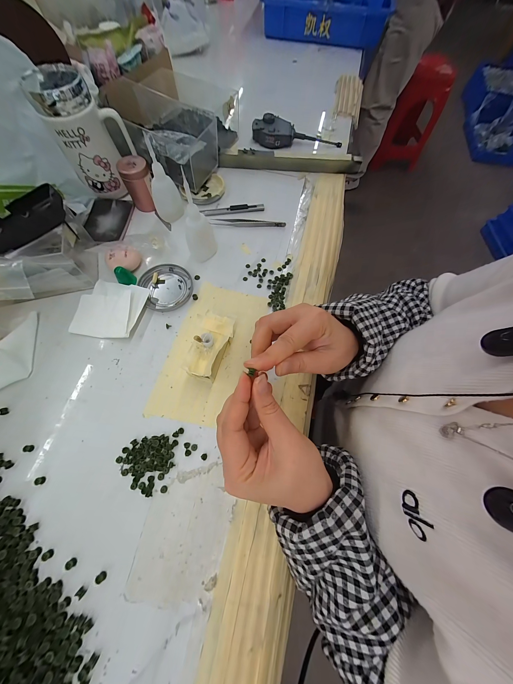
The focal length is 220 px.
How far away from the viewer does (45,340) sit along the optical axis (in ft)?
0.975

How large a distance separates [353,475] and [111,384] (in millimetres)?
289

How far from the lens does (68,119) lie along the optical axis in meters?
0.290

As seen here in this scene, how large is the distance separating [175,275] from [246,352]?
16.7 centimetres

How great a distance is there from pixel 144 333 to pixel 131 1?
903 mm

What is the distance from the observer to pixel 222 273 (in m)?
0.349

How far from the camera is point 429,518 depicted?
0.143 meters

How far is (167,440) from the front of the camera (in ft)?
0.838

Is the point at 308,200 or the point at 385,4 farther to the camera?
the point at 385,4

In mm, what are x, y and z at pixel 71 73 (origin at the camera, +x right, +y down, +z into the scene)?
(-243, -353, 287)

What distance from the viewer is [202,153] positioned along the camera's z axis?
390 millimetres

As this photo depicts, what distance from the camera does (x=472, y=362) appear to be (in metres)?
0.174

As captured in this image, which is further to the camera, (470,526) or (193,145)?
(193,145)

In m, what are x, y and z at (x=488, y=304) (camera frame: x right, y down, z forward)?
(0.210, -0.034, 0.198)

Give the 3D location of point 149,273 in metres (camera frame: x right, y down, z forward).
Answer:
(-0.165, -0.106, 0.337)

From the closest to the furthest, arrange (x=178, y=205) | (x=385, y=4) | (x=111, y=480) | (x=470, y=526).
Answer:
(x=470, y=526)
(x=111, y=480)
(x=178, y=205)
(x=385, y=4)

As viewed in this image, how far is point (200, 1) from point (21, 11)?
690 millimetres

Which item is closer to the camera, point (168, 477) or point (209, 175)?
point (168, 477)

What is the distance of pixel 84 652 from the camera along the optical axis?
19.3cm

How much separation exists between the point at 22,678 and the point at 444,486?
363 millimetres

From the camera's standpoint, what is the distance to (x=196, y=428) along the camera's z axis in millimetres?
264

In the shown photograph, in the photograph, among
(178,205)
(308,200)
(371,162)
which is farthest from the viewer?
(371,162)

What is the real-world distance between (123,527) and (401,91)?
6.560ft
